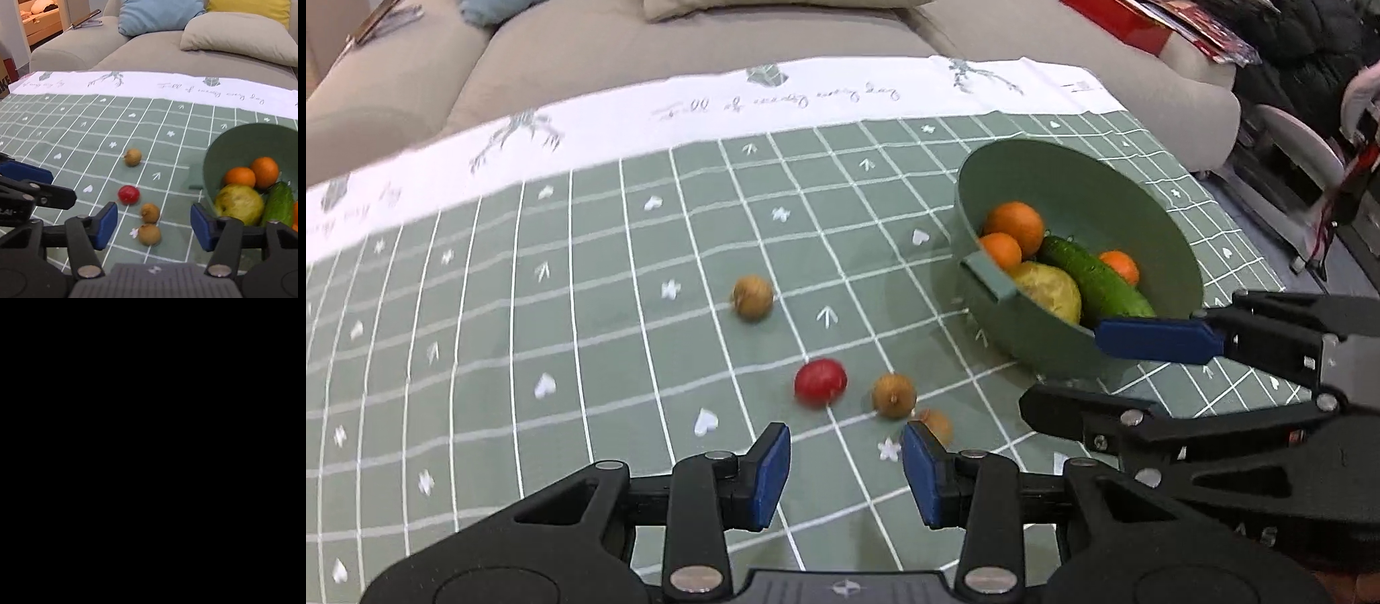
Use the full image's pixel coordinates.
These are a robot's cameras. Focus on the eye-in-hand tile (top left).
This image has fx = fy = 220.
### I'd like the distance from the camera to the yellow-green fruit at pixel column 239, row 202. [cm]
The depth is 22 cm.

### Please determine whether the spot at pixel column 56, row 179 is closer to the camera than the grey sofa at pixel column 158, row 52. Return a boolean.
true

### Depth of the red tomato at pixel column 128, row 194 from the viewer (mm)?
It's 295 mm away.

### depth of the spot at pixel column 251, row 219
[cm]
It's roughly 22 cm from the lens.

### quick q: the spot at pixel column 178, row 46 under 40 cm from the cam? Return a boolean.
false

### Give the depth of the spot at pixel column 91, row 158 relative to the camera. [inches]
Maybe 15 in.

